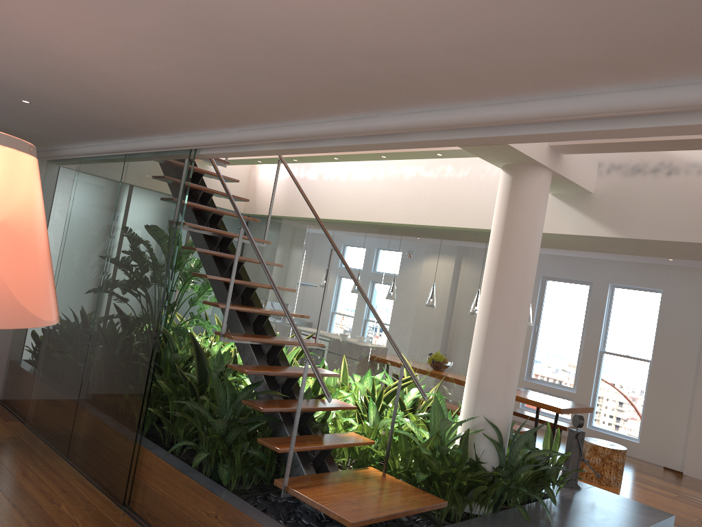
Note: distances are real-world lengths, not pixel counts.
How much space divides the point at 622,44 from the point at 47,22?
194cm

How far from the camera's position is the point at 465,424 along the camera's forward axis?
154 inches

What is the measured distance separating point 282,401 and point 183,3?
245 centimetres

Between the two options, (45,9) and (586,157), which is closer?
(45,9)

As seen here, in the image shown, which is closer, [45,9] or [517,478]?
[45,9]

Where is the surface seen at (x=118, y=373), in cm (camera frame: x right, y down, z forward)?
(-156, 74, 407)

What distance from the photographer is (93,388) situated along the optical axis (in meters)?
4.29

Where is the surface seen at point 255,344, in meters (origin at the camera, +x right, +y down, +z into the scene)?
(-0.62, 0.53, 3.97)

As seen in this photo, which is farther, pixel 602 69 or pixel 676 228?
pixel 676 228

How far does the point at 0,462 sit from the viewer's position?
4.17 meters

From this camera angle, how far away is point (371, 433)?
4069 mm

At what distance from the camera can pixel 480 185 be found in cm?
508

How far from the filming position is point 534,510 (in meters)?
3.99

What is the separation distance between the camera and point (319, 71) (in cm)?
221

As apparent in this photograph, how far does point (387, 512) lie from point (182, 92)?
2248 mm

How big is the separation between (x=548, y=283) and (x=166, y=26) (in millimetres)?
8596

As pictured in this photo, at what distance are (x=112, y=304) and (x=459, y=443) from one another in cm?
254

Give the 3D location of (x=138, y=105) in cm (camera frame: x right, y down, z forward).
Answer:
(-112, -83, 320)

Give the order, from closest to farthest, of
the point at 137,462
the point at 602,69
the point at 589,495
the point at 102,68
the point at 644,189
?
the point at 602,69
the point at 102,68
the point at 137,462
the point at 644,189
the point at 589,495

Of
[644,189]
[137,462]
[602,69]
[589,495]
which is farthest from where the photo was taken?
[589,495]

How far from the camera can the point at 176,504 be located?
3.49 meters

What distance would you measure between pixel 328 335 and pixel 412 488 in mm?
2910

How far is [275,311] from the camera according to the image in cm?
413
